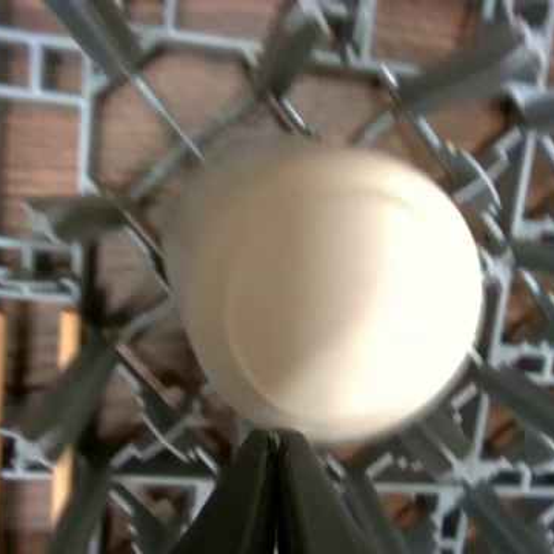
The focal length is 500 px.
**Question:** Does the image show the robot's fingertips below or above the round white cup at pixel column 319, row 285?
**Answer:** The robot's fingertips appear below the round white cup at pixel column 319, row 285 in the image.

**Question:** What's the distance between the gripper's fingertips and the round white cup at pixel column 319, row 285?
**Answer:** The fingertips are 3 cm from the round white cup at pixel column 319, row 285.

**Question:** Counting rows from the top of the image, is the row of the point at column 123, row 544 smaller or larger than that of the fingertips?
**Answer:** The row number is larger for the point at column 123, row 544.

